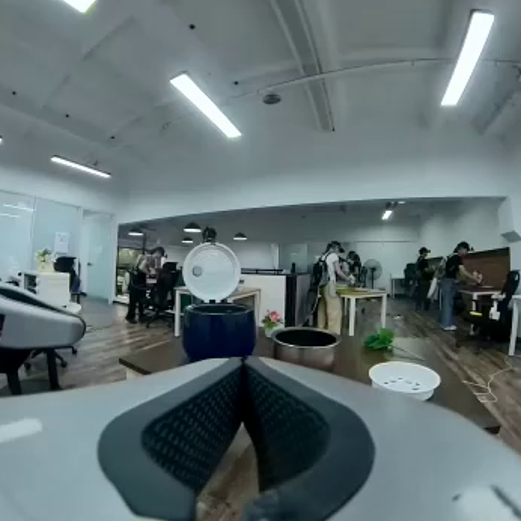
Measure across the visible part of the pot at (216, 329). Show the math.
Actual size ≈ 25.6 cm
Opposite edges: (184, 332), (255, 332)
Size in the image = 255 - 184 = 71 px
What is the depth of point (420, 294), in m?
4.673
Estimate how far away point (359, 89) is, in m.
2.455
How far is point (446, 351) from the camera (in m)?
2.200
